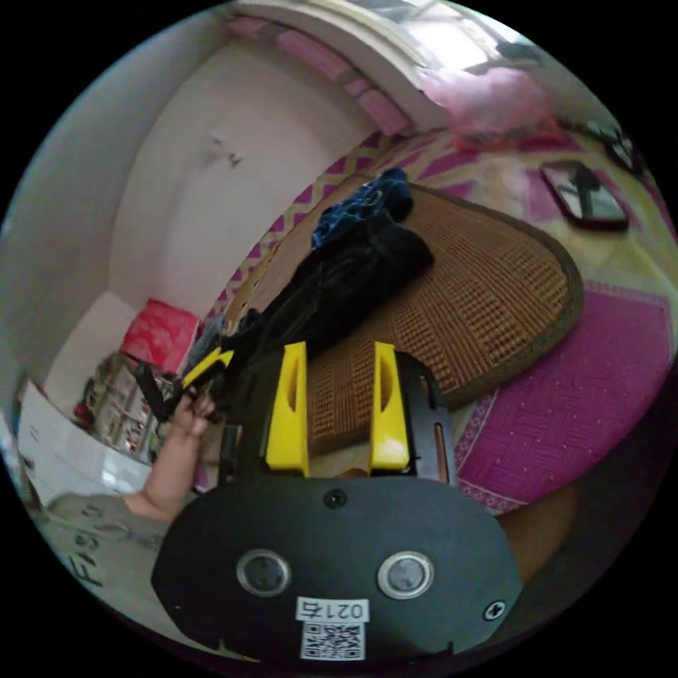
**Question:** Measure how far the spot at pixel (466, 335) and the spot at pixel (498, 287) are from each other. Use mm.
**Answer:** 56 mm.

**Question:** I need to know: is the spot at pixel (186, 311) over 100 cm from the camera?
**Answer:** Yes.

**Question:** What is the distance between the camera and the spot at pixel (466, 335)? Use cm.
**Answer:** 15.1 cm.

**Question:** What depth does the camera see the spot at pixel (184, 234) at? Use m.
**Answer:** 1.718 m.

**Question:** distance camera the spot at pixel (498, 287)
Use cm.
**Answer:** 14.3 cm.

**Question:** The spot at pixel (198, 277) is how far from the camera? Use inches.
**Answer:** 85.9 in.

